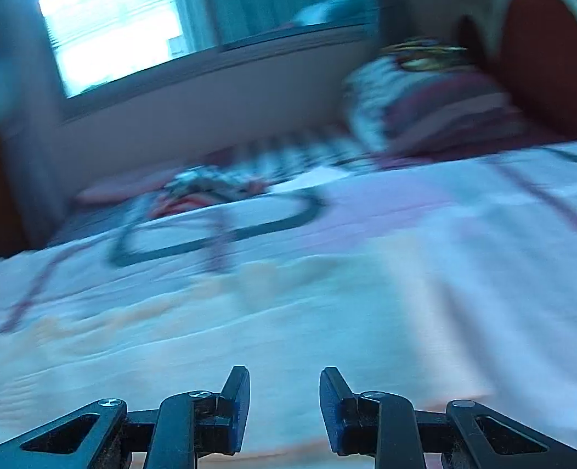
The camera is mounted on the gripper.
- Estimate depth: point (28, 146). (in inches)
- 65.9 inches, roughly.
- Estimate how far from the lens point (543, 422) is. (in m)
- Looks like 0.148 meters.
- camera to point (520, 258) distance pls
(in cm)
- Point (520, 258) sits about 26.4 centimeters away.
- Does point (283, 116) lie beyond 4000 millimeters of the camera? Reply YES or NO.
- NO
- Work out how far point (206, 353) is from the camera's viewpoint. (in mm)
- About 243 millimeters.
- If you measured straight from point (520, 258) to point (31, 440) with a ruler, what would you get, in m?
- Estimated: 0.300 meters.
